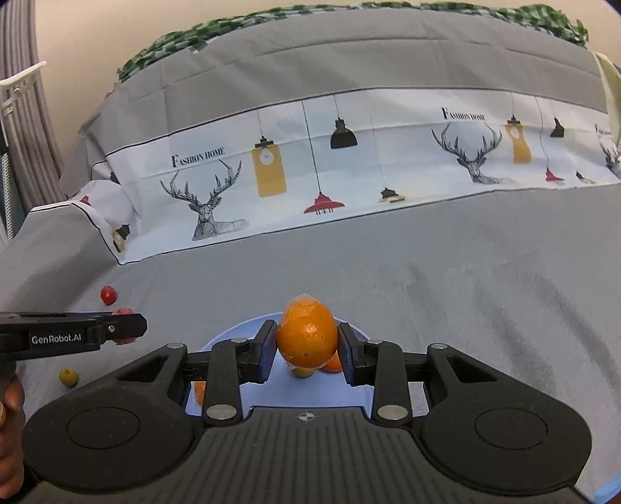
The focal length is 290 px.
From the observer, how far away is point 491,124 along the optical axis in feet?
1.753

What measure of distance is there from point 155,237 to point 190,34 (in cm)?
54.6

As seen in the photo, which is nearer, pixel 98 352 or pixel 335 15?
pixel 98 352

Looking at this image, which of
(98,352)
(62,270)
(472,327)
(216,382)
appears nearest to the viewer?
(216,382)

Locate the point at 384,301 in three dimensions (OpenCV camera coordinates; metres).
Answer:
(0.089, 0.048, 0.332)

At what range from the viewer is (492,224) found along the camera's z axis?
1.361ft

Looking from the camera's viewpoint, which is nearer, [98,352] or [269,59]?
[98,352]

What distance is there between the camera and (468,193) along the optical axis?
51.7cm

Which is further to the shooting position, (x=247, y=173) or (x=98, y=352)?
(x=247, y=173)

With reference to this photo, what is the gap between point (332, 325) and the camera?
139mm

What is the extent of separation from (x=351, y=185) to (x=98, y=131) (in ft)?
2.174

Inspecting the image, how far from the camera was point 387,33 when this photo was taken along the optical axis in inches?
19.16

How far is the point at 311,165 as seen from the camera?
0.594 meters

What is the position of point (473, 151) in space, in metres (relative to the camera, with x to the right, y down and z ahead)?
(0.383, -0.252, 0.560)

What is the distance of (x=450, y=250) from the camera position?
0.384m

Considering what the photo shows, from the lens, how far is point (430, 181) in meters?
0.571

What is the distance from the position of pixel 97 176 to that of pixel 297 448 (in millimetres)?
813

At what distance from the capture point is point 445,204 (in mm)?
499

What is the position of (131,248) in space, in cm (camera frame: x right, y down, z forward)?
(-40.4, -2.8, 57.7)

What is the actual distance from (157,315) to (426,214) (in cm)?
46.9

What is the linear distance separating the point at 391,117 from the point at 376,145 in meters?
0.073

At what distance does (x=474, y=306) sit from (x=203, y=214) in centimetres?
55.3

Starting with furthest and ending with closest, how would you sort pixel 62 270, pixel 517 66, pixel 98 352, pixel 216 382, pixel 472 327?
pixel 517 66, pixel 62 270, pixel 98 352, pixel 472 327, pixel 216 382
